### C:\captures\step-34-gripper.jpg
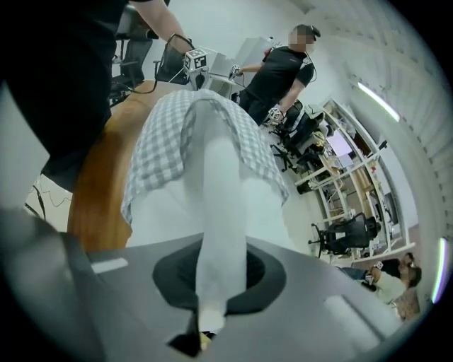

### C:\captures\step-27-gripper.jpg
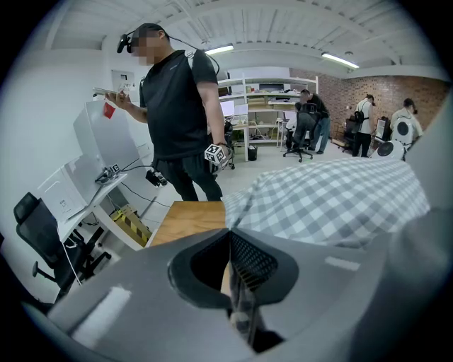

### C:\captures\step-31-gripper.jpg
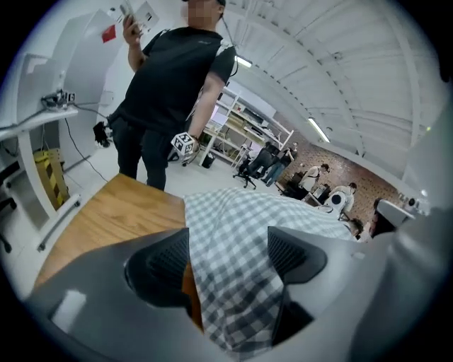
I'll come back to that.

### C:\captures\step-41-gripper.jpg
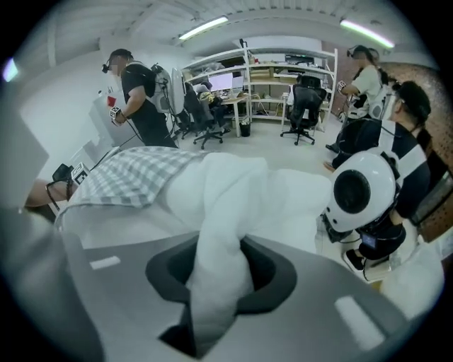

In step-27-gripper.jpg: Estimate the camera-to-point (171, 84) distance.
43 cm

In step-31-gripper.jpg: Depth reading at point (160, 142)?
48 cm

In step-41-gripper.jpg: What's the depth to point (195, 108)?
148 cm

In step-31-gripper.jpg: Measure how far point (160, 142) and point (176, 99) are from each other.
23 cm

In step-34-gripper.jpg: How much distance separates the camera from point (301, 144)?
148 cm

